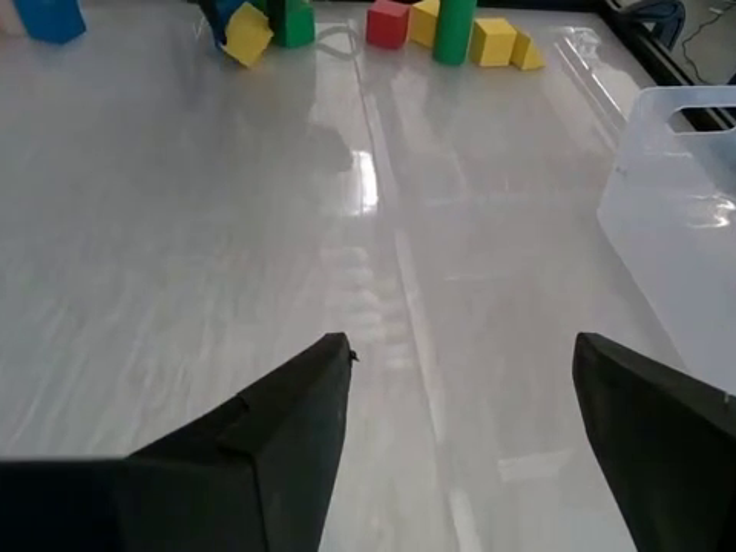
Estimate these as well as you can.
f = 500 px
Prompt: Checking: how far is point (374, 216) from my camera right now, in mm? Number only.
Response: 317

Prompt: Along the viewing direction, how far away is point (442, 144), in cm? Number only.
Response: 37

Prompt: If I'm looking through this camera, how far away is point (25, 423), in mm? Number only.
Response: 226

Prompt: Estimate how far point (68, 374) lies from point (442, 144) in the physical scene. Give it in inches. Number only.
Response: 11

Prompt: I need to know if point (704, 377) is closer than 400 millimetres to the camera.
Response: yes

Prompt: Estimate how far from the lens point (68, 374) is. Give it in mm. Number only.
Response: 241

